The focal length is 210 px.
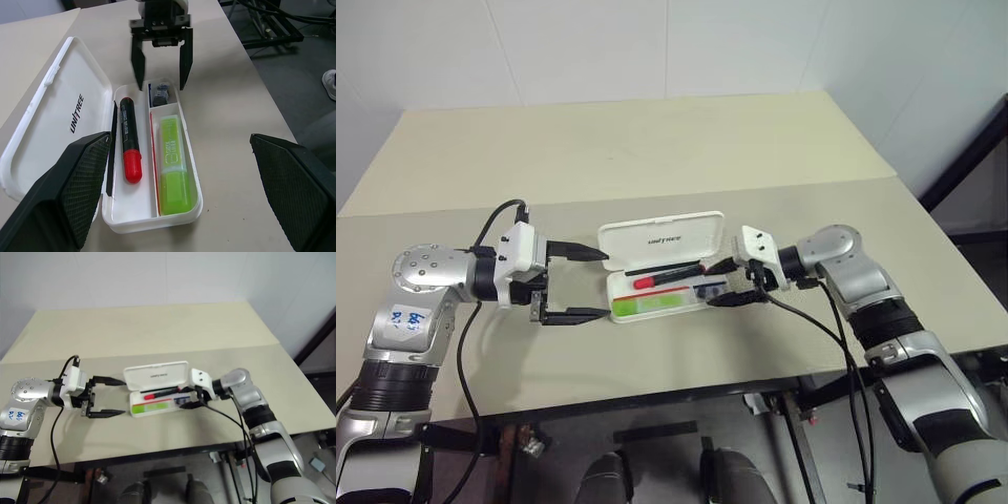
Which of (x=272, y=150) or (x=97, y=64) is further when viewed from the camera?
(x=97, y=64)

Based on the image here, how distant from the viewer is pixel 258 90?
0.266 metres

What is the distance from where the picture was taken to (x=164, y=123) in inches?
9.46

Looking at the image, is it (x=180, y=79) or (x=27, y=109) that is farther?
(x=180, y=79)

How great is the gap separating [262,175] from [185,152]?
0.127 m

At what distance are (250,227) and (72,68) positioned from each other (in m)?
0.223

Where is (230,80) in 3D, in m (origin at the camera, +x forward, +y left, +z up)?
(0.289, -0.088, 0.067)

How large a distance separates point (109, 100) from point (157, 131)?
0.080m

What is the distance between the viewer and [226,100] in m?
0.264

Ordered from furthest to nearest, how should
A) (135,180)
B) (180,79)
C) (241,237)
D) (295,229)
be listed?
(180,79)
(135,180)
(241,237)
(295,229)

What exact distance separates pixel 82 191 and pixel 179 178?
12.7cm

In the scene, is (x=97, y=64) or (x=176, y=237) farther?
(x=97, y=64)

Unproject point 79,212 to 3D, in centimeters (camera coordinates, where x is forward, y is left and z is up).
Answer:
(6.8, 2.9, -2.7)

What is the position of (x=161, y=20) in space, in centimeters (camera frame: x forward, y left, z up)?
(23.1, 0.7, 12.0)

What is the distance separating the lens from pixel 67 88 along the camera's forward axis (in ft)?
0.641

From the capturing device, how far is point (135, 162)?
20.5cm

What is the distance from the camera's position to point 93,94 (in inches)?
9.68

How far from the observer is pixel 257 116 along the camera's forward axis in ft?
0.783

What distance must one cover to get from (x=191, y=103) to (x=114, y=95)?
0.106 meters

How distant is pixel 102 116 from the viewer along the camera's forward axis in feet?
0.814

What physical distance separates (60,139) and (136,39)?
0.515ft

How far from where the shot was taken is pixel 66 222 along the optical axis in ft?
0.201

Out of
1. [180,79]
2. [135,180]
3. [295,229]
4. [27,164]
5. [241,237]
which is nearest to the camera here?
[295,229]
